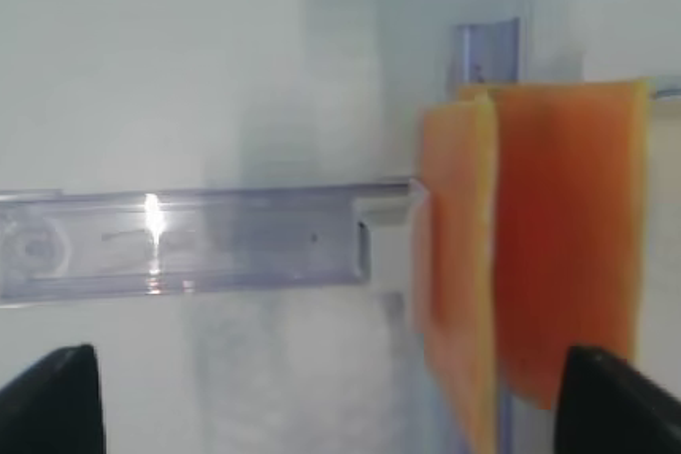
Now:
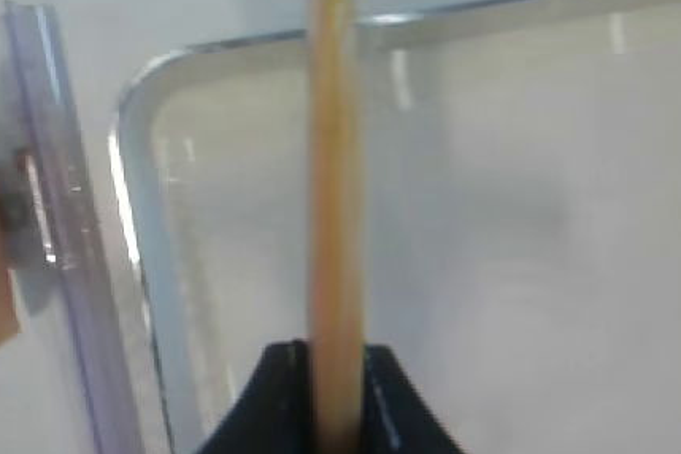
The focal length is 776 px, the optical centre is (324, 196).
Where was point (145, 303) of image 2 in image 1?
hidden
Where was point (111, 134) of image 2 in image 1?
hidden
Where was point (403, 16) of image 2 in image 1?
out of view
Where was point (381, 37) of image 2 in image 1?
out of view
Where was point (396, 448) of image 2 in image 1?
on the gripper
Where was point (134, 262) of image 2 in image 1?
hidden
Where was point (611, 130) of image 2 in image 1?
out of view
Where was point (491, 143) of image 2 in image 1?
out of view
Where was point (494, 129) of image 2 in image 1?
out of view
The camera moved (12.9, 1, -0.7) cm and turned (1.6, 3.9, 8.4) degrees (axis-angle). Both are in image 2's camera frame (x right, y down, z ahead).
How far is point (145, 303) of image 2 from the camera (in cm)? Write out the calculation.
Match in image 1: hidden, so can't triangulate
Depth ≈ 28.7 cm
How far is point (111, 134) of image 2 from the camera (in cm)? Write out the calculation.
Match in image 1: hidden, so can't triangulate
Depth ≈ 28.1 cm
